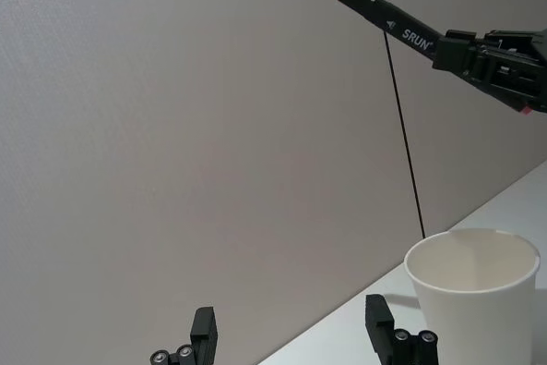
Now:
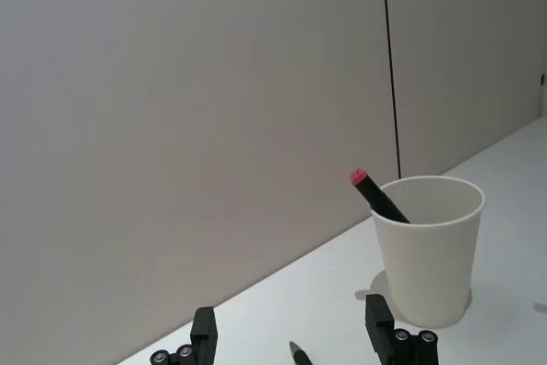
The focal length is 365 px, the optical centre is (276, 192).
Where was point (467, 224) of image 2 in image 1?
[520, 287]
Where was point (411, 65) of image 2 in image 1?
[427, 109]
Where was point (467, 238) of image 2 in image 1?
[521, 303]
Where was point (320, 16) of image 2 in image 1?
[330, 72]
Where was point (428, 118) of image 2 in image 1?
[451, 161]
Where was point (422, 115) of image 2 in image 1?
[443, 158]
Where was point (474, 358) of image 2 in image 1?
out of view
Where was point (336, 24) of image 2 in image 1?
[346, 78]
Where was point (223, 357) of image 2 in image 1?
out of view
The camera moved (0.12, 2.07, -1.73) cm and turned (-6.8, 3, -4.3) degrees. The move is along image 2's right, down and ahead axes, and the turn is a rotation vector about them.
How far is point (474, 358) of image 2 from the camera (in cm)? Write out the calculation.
Match in image 1: out of view, so can't triangulate
Depth ≈ 28.1 cm
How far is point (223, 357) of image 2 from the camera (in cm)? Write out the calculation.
Match in image 1: out of view, so can't triangulate
Depth ≈ 32.8 cm
